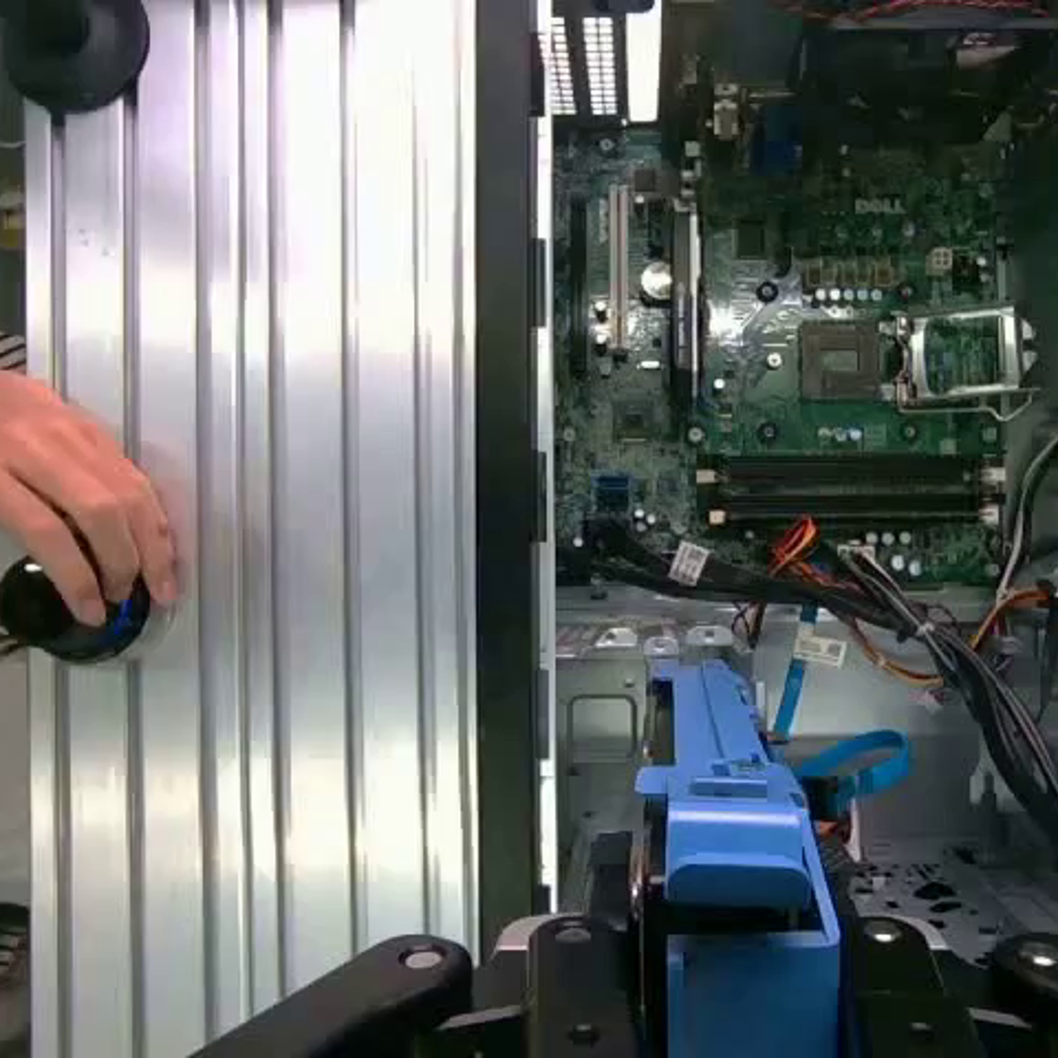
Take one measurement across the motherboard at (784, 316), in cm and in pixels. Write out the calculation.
Actual size ≈ 20.5 cm
Edge pixels: (774, 539), (792, 156)
Apparent size = √((792 - 774)² + (539 - 156)²) = 383 px
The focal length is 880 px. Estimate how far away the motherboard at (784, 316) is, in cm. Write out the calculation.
Distance = focal length × actual size / apparent size = 880 × 20.5 / 383 = 47.1 cm
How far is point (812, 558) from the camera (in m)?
0.426
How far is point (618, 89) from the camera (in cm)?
43.4
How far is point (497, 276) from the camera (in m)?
0.305
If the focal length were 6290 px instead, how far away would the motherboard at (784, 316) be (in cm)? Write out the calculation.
Distance = focal length × actual size / apparent size = 6290 × 20.5 / 383 = 336.7 cm
